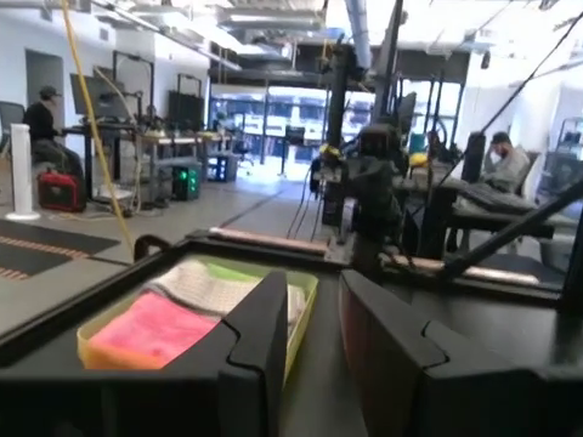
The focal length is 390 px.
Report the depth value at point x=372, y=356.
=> It's about 8 centimetres away.
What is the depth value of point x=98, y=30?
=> About 511 centimetres.
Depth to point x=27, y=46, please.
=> Close to 532 centimetres.
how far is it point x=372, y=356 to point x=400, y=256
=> Roughly 74 centimetres in a straight line.
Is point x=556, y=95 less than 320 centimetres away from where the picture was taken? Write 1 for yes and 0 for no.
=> 0
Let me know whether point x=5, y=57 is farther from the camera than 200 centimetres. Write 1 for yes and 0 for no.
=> 1
